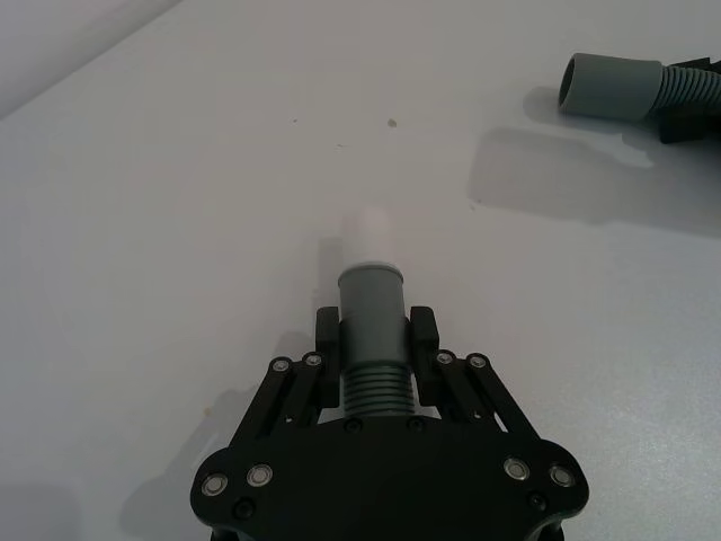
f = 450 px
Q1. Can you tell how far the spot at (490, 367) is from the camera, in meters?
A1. 0.141 m.

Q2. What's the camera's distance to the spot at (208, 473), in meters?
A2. 0.098 m.

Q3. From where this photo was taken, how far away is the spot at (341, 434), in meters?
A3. 0.106 m.

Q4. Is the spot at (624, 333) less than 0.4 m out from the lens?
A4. Yes.

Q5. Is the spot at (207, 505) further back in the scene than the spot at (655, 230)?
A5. No.

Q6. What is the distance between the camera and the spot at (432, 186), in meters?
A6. 0.202 m.

